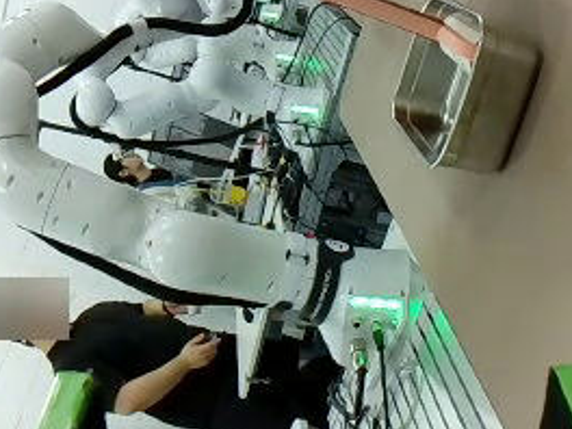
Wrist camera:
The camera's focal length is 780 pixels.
Identify whichever of pixel <278, 293> and pixel <464, 289> lies farther from the camera. Answer in a sentence. In this photo, of pixel <278, 293> and pixel <464, 289>, the more distant one is pixel <278, 293>.
How far into the scene is pixel <423, 397>, counting from the camera? Answer in a sentence. Pixel <423, 397> sits 102.3 centimetres from the camera.
Next, the distance between pixel <276, 282> and pixel <423, 397>. Answer in a sentence. The distance separating pixel <276, 282> and pixel <423, 397> is roughly 26.0 centimetres.
which of pixel <510, 48> and pixel <276, 282> does the camera see from farther away
Answer in a sentence. For pixel <510, 48> versus pixel <276, 282>, the deeper object is pixel <276, 282>.
Is pixel <499, 321> more distant from the camera than 32 centimetres? Yes
Say whether pixel <516, 126> is located less than 90 centimetres from the camera that shot this. Yes
